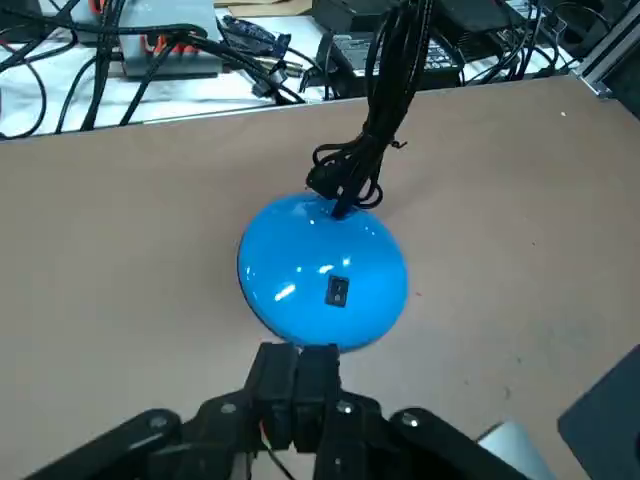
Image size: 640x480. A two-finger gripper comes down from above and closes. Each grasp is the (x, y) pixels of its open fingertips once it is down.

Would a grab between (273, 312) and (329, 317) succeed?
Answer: No

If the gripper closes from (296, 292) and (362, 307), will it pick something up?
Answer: Yes

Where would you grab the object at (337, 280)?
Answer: [[305, 297], [354, 303]]

